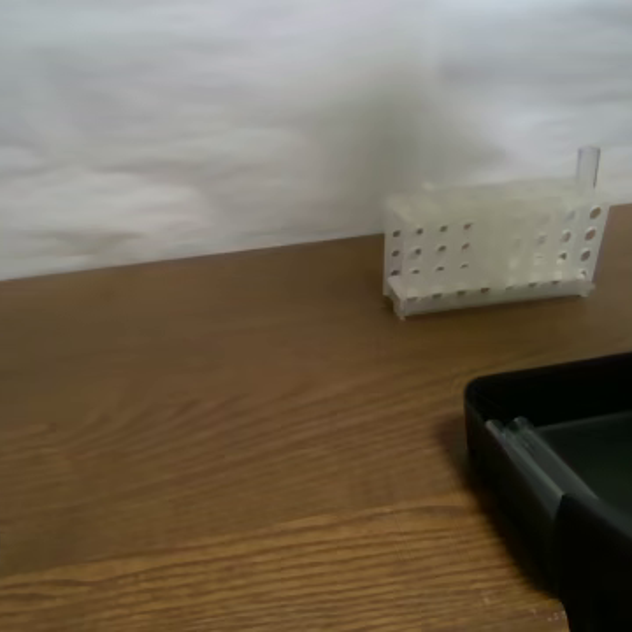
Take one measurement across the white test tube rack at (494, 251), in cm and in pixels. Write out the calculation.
Actual size ≈ 19.2 cm
Opposite edges: (384, 245), (606, 219)
Size in pixels = sqrt((606 - 384)^2 + (245 - 219)^2) = 224 px
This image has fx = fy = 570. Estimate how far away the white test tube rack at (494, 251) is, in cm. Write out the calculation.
Distance = focal length * actual size / size in pixels = 570 * 19.2 / 224 = 48.9 cm
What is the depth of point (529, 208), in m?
0.466
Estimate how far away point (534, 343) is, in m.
0.447
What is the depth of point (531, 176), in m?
0.657
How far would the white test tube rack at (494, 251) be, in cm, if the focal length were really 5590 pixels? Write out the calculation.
Distance = focal length * actual size / size in pixels = 5590 * 19.2 / 224 = 479.1 cm
